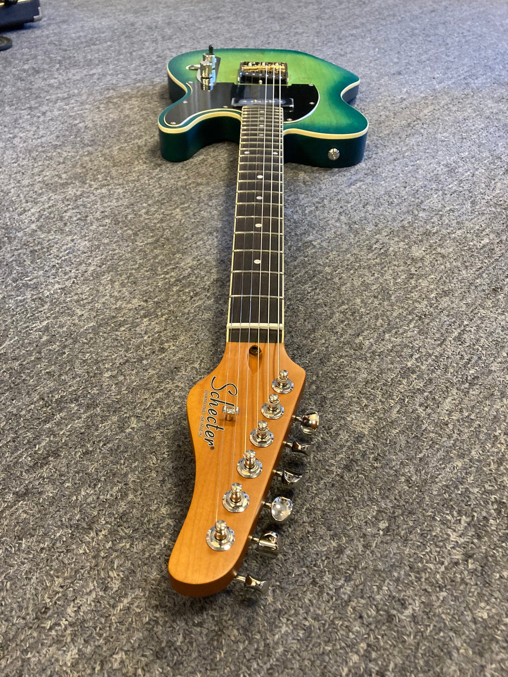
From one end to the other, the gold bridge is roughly 67 millimeters.
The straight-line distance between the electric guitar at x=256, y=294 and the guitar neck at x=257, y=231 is 94 millimeters.
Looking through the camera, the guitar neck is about 750 millimeters away.
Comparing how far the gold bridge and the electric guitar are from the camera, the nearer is the electric guitar.
